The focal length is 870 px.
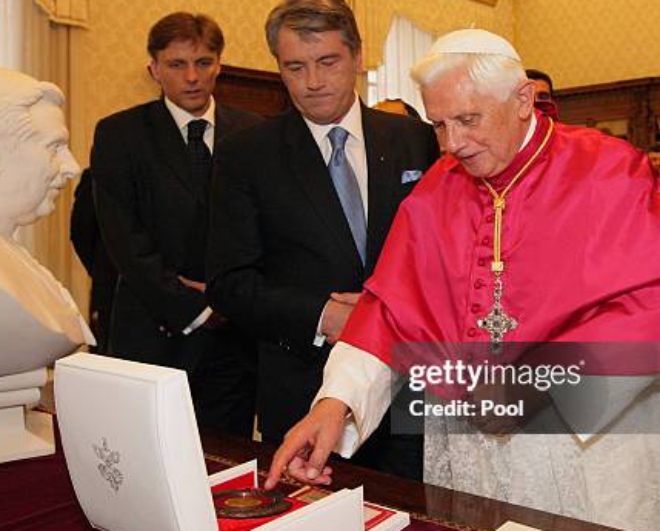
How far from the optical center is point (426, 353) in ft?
6.61

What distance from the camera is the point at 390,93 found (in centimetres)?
1185

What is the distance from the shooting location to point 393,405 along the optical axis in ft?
7.49

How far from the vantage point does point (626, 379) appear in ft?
5.84

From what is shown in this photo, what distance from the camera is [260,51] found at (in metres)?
9.61

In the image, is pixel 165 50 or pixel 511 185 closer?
pixel 511 185

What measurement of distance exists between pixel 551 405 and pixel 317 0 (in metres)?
1.19

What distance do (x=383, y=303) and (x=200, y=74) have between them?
153cm

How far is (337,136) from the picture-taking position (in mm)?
2455

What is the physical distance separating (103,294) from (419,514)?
2.76 metres

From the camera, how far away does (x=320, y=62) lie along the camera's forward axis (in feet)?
7.65

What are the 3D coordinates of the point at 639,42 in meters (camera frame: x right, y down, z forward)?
(4.69, -3.39, 13.35)

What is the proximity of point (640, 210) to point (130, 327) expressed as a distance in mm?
1866

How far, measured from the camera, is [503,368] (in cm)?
194

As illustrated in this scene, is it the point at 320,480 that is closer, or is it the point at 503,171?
the point at 320,480

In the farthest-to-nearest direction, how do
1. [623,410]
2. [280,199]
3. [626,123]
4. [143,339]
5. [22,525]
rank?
[626,123] → [143,339] → [280,199] → [623,410] → [22,525]

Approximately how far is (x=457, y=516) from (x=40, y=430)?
105 cm

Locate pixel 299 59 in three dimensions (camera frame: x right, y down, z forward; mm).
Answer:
(-82, -551, 2326)

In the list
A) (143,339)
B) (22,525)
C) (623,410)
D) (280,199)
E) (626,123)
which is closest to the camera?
(22,525)

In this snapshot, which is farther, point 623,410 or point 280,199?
point 280,199

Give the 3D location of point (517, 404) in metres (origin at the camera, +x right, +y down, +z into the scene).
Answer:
(0.41, 0.30, 1.92)

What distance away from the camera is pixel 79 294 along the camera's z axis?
7646 mm

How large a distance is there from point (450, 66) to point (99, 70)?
6.65m
